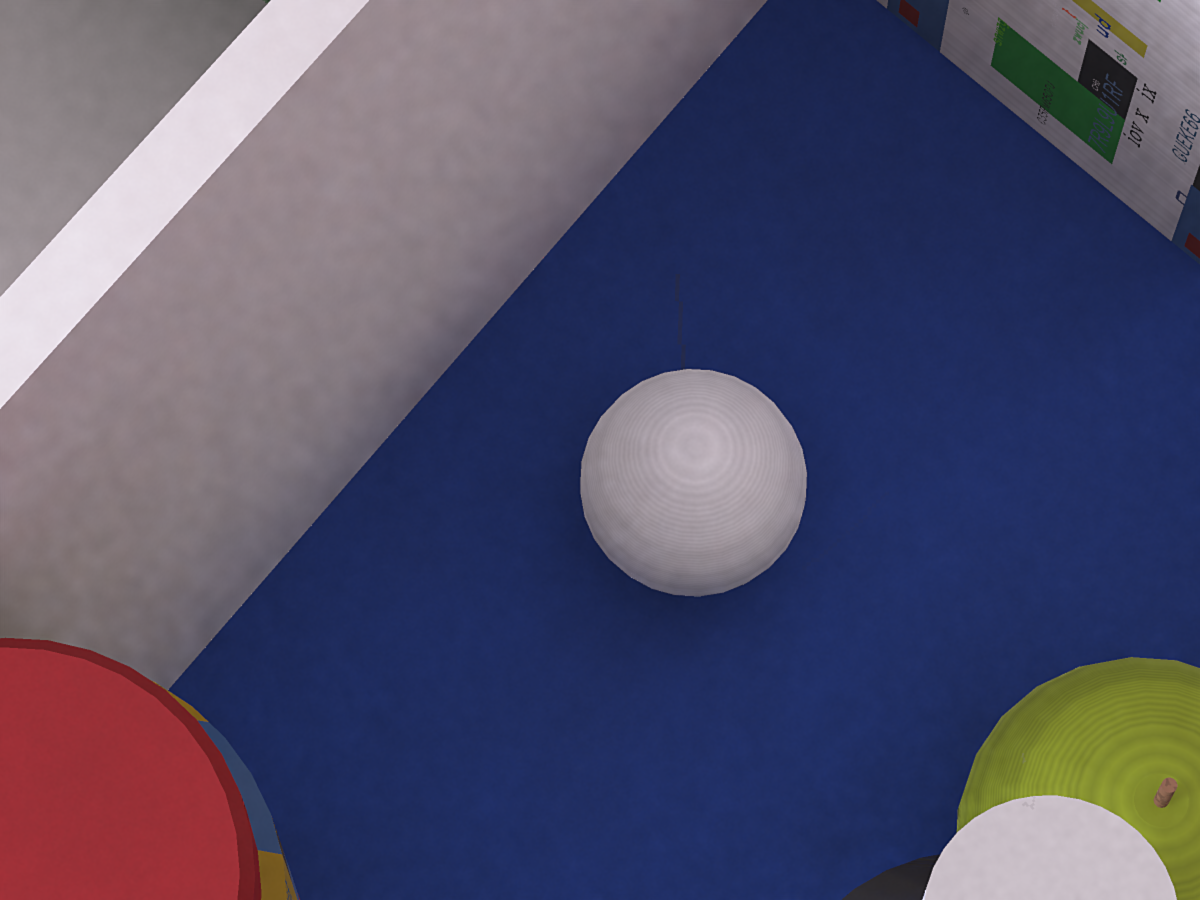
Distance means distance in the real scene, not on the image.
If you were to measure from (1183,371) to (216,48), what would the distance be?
0.189 meters

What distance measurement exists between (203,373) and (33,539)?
0.039 metres

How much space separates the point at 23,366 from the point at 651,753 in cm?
19.2

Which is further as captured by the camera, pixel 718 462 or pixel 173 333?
pixel 718 462

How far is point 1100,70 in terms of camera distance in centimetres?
71.6

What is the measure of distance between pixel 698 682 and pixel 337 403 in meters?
0.084

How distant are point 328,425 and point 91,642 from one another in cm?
6.2

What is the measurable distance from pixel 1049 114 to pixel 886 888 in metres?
0.227

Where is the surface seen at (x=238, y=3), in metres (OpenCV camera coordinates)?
(-0.068, -0.084, 0.764)

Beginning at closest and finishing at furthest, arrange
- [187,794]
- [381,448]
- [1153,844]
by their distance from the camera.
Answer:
[187,794] → [1153,844] → [381,448]

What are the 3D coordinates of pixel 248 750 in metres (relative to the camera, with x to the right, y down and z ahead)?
(-0.062, 0.053, 0.721)

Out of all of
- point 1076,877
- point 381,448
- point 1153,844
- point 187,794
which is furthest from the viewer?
point 381,448

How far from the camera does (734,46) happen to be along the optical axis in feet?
2.506

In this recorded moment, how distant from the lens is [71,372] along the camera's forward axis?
57.6cm

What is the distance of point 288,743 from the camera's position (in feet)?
2.366

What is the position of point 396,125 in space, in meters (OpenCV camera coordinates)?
(-0.031, -0.050, 0.628)

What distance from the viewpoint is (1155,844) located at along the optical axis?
65.7cm

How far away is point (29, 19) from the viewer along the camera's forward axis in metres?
0.763

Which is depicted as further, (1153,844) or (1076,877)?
(1153,844)

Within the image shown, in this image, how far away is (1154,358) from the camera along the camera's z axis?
74.4 centimetres

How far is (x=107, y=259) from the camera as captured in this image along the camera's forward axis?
1.864 ft

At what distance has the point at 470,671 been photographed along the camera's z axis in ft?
2.379

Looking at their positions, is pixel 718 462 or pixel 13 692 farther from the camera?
pixel 718 462
